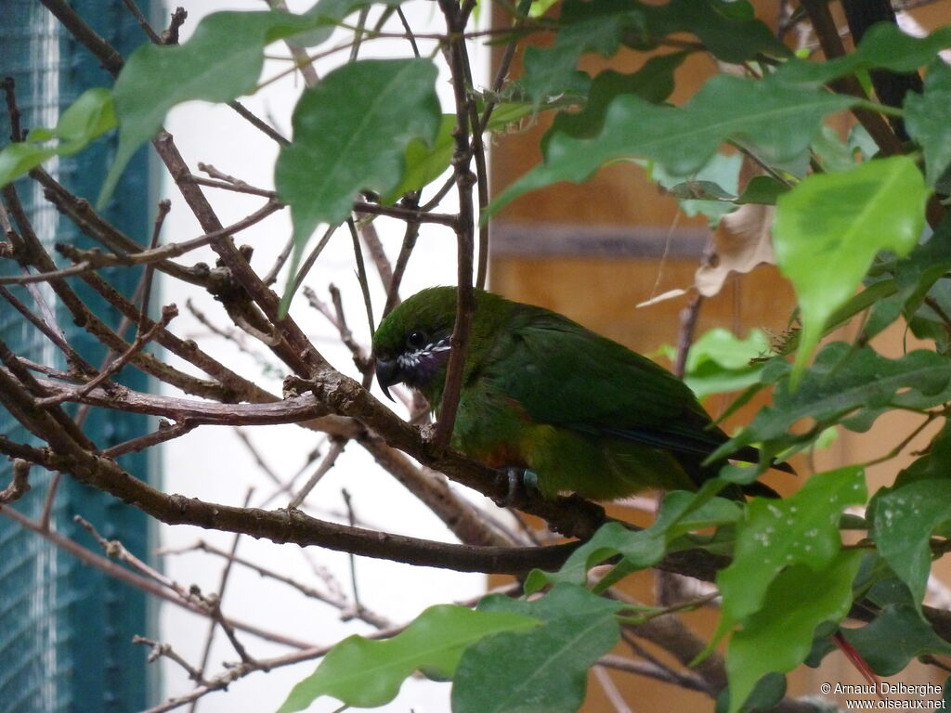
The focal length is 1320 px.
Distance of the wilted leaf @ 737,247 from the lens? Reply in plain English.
That's 0.400 m.
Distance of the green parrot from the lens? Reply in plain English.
That's 0.411 m.
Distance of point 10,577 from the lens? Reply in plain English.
That's 0.480 m.
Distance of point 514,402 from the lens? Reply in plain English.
That's 0.412 m.
